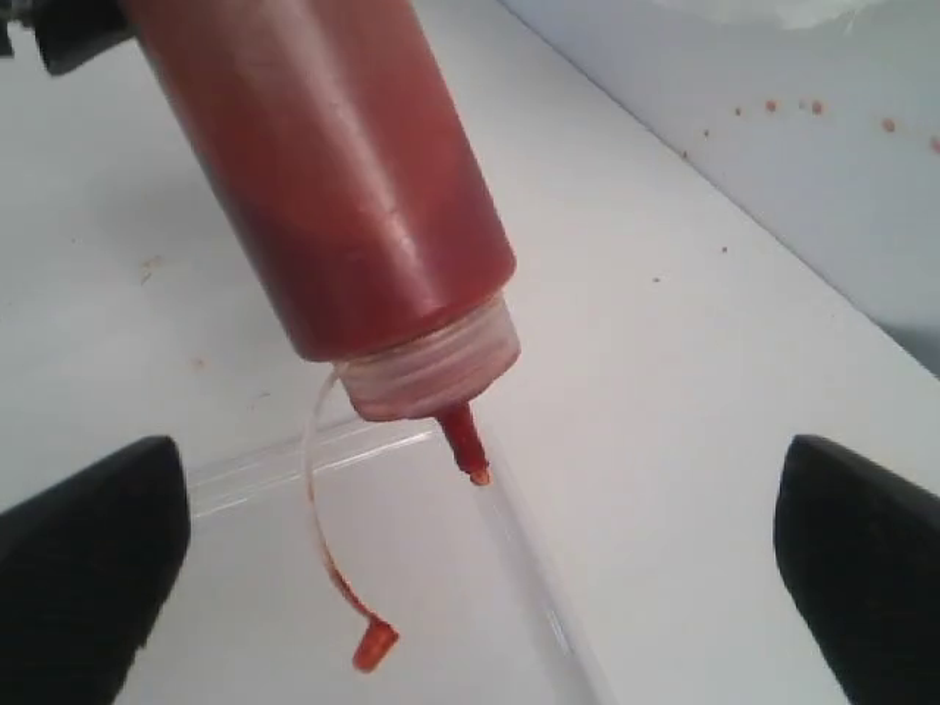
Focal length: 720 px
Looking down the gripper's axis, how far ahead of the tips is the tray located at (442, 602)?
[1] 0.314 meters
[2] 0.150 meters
2

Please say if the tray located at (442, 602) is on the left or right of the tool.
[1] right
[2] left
2

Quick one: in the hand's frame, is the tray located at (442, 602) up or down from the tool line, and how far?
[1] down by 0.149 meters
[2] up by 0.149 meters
1

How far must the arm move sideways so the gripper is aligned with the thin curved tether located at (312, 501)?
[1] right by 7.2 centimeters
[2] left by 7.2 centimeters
2

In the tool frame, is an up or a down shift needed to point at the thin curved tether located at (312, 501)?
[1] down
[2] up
1

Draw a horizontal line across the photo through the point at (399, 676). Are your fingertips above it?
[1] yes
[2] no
1

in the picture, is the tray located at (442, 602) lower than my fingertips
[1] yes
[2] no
1

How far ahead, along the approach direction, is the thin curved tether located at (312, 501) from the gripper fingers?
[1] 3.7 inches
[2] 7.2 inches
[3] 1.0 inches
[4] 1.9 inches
2

